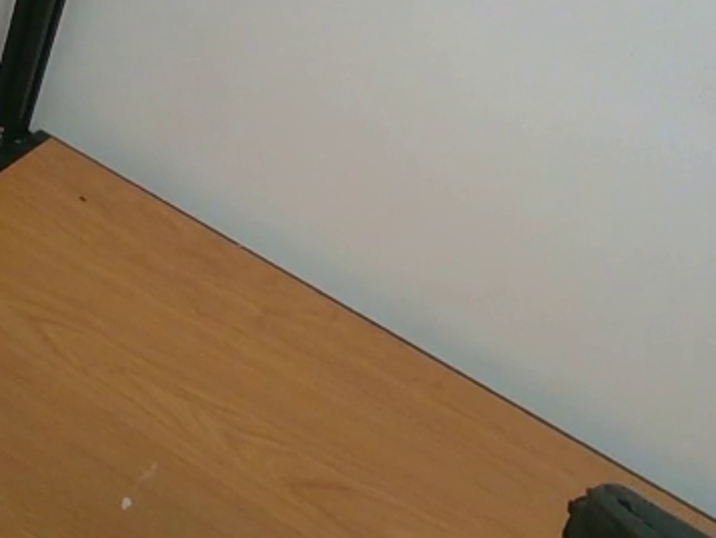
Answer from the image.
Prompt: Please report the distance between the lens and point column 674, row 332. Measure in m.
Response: 0.675m

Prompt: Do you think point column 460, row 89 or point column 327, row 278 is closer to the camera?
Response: point column 460, row 89

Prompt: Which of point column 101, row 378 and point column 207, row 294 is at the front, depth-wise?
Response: point column 101, row 378

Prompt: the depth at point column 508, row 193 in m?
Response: 0.640m

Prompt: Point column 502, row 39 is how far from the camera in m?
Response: 0.580m

